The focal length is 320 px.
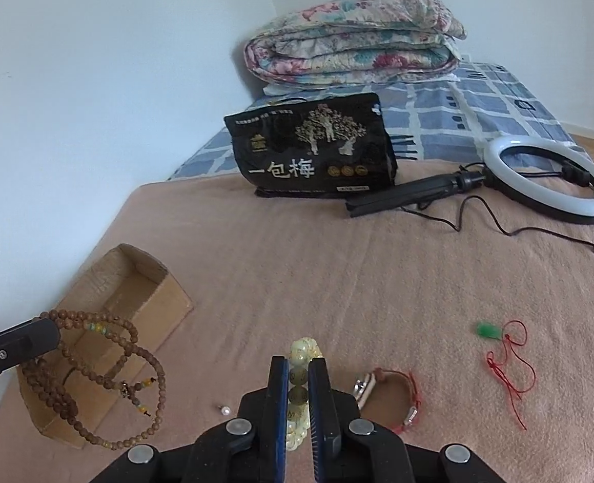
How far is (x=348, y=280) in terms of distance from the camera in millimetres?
350

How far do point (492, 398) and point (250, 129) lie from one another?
0.45m

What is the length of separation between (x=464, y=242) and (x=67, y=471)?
571mm

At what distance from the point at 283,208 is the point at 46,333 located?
391 mm

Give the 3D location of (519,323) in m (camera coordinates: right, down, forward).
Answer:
(0.222, 0.073, 0.248)

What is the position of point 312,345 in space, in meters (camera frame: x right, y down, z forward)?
(0.006, 0.042, 0.122)

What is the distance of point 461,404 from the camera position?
0.21 metres

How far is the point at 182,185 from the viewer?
646 mm

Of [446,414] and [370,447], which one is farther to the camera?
[446,414]

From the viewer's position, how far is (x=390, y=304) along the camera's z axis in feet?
1.02

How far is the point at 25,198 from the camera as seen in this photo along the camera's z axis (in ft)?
1.43

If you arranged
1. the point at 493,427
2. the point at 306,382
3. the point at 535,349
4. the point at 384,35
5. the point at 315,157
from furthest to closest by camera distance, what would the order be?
the point at 384,35
the point at 315,157
the point at 535,349
the point at 493,427
the point at 306,382

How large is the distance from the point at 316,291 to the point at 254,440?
282 millimetres

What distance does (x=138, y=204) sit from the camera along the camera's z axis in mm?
642

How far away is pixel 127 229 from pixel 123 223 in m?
0.04

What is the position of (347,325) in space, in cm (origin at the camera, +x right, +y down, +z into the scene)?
(5.1, 8.3, 30.5)

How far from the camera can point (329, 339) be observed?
0.30 m

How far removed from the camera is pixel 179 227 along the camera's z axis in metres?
0.53

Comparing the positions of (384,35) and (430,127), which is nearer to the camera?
(430,127)

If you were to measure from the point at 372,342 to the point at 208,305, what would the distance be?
20.5 cm

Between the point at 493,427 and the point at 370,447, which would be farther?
the point at 493,427

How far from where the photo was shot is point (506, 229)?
34.3cm

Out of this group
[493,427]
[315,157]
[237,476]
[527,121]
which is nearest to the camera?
[237,476]
